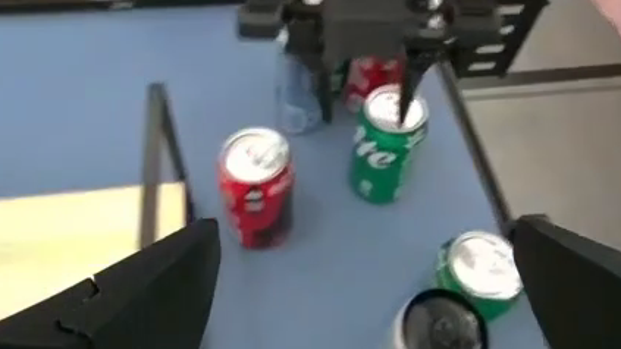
Range to the spot at <449, 125> in mm? Format: JSON
=> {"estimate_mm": 588}
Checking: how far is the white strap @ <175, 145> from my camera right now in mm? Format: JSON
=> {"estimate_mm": null}
Camera-to-green can @ <386, 145> range in mm? Format: JSON
=> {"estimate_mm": 431}
